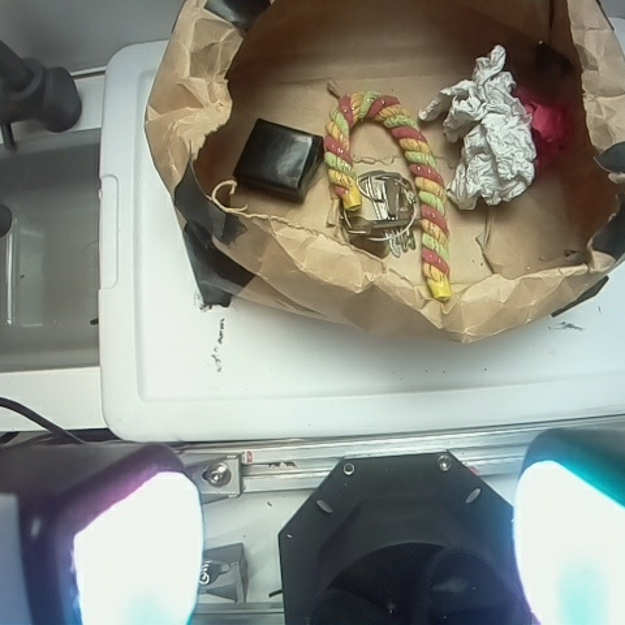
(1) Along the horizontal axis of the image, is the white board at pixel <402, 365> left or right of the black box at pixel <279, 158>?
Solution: right
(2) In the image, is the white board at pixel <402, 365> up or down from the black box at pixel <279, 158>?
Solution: down
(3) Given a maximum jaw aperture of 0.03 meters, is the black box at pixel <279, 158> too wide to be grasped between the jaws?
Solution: yes
